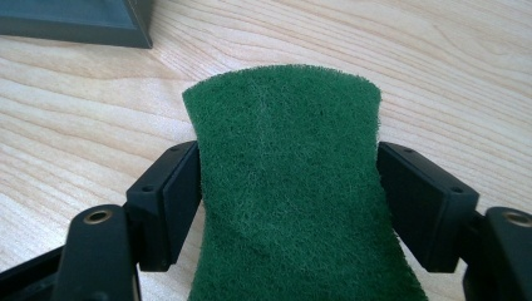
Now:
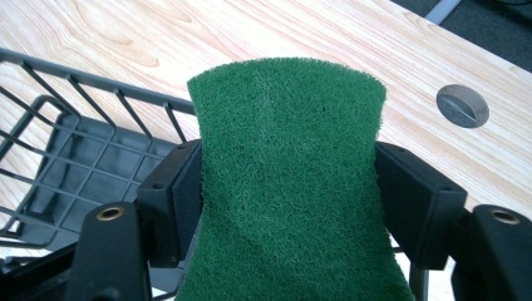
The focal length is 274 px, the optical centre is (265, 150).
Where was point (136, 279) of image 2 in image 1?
on the gripper
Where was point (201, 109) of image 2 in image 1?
moved
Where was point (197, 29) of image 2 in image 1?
out of view
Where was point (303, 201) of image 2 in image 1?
moved
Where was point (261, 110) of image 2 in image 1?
moved
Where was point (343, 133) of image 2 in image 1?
moved
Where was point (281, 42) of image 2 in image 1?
out of view
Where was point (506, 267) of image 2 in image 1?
on the gripper
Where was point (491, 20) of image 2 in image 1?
out of view
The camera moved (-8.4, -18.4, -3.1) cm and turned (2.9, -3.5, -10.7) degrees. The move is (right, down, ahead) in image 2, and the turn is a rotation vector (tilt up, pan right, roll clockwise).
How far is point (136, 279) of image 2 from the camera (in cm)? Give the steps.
Same point in image 1: it moves with the camera, so can't triangulate
Estimated depth ≈ 4.8 cm
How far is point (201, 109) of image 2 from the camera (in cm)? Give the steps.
Same point in image 1: it moved, so can't triangulate
Estimated depth ≈ 9.4 cm
